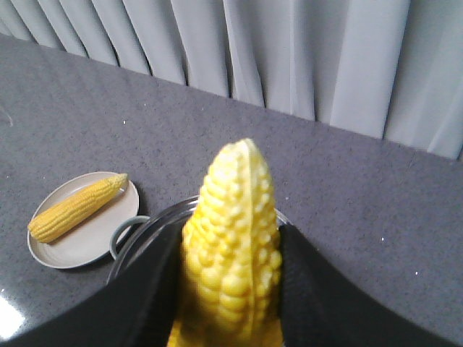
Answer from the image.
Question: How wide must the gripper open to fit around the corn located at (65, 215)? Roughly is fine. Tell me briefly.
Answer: The corn located at (65, 215) is roughly 4 cm across.

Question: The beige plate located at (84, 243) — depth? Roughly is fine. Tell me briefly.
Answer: In this image, the depth of the beige plate located at (84, 243) is roughly 60 cm.

